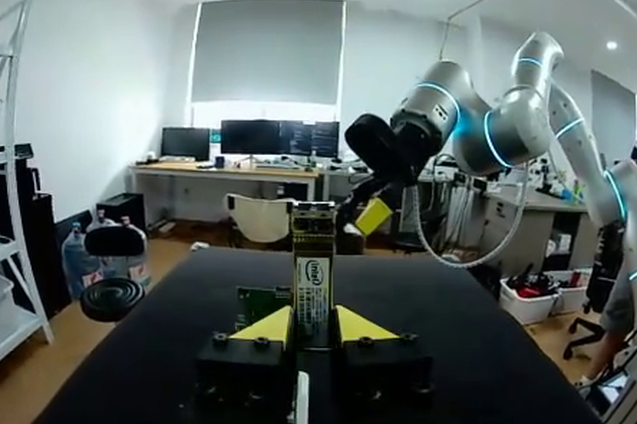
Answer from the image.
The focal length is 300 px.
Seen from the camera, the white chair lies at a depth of 73.2 in.
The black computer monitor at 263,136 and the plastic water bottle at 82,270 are 81.1 in apart.
